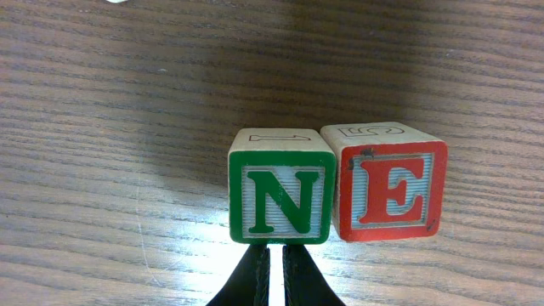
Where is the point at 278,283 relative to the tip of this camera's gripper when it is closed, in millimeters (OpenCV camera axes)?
(3, 24, 27)

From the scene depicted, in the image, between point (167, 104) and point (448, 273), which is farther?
point (448, 273)

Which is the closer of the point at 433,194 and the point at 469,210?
the point at 433,194

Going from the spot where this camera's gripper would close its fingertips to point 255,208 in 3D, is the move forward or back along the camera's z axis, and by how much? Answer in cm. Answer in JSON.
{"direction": "back", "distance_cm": 1.9}

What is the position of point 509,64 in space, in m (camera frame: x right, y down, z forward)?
(0.084, -0.032, 0.098)

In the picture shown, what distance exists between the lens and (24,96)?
0.10 m

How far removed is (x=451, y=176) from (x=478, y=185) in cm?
1.3

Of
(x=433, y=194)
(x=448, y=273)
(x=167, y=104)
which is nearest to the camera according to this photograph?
(x=433, y=194)

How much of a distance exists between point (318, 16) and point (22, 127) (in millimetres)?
114

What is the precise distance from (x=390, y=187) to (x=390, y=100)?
38mm

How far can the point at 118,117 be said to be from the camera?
0.329 feet

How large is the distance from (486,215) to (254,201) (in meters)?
0.10

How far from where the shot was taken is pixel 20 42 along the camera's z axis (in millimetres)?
92

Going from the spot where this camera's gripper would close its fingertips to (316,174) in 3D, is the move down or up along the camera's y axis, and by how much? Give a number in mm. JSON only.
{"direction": "up", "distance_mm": 28}

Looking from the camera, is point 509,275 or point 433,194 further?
point 509,275

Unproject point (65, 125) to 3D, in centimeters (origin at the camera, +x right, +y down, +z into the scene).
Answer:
(-7.7, -1.0, 10.1)

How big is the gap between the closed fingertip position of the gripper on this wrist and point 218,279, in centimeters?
4.1

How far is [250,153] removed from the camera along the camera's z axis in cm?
7.3

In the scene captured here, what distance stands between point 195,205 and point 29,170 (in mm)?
65

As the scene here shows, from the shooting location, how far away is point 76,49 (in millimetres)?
93

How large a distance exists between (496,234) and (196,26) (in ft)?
0.48

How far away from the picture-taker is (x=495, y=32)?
95mm

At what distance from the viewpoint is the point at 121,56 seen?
9.4 cm

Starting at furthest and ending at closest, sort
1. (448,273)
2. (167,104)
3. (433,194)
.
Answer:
1. (448,273)
2. (167,104)
3. (433,194)

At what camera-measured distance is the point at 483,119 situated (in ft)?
0.34

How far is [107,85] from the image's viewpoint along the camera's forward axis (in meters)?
0.10

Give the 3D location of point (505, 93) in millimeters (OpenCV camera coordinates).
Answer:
(85, -22, 101)
